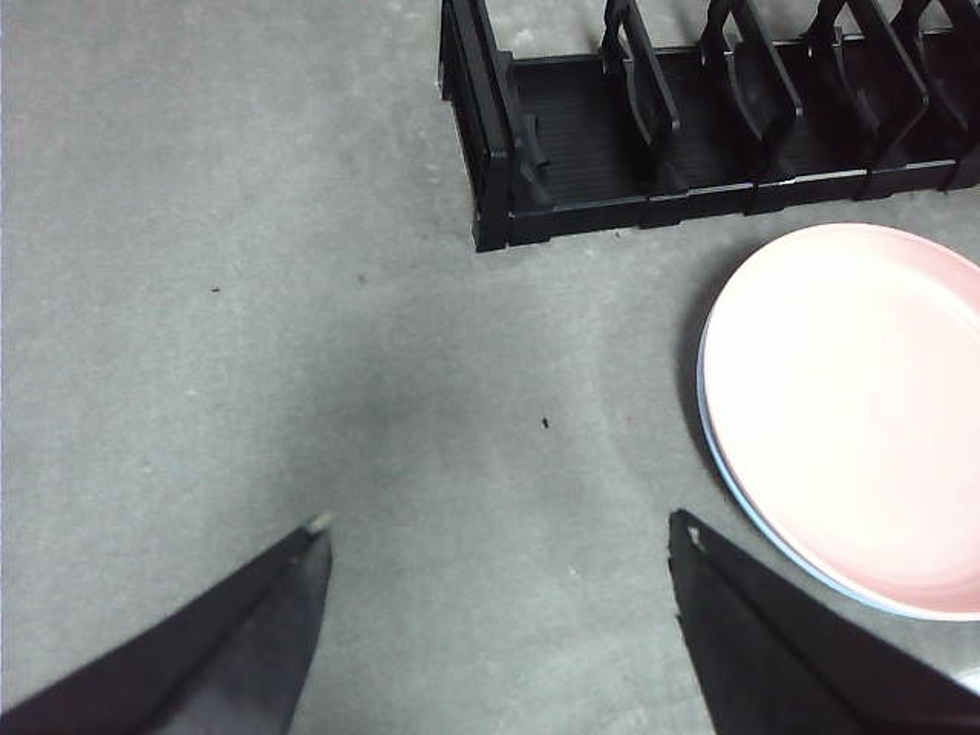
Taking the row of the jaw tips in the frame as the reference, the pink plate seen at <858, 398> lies above it.
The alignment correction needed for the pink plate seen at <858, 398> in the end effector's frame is 18.4 cm to the right and 7.1 cm down.
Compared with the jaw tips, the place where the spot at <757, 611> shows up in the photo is lower.
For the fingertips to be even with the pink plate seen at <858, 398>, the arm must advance 22.9 cm.
